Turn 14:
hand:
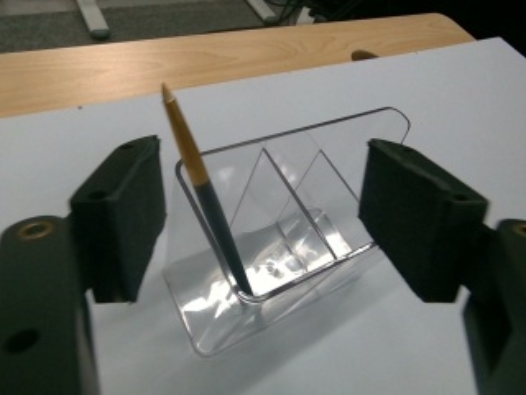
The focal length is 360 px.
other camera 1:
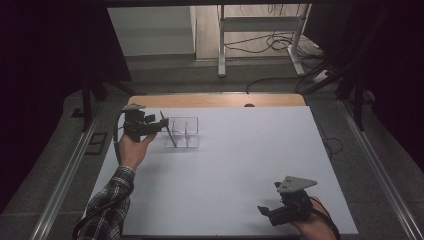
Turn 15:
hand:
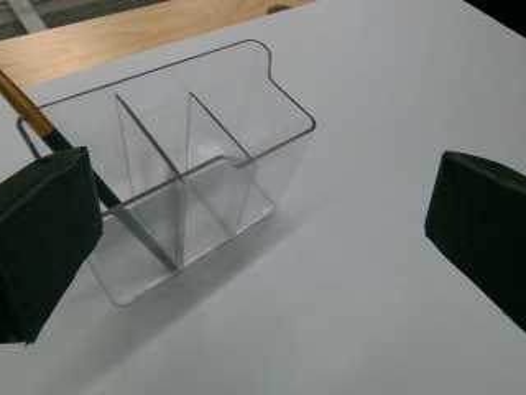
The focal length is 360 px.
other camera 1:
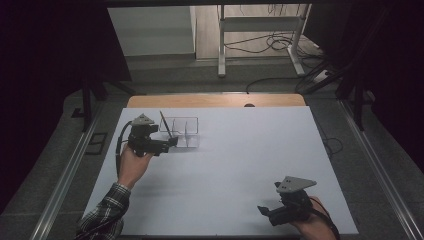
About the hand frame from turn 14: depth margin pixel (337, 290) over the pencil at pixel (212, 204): 9.9 cm.
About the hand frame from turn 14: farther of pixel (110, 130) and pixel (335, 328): Pixel (110, 130).
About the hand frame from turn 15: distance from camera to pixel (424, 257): 26.4 cm.
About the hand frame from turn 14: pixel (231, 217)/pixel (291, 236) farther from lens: Pixel (291, 236).
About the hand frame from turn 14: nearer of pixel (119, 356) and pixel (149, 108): Pixel (119, 356).
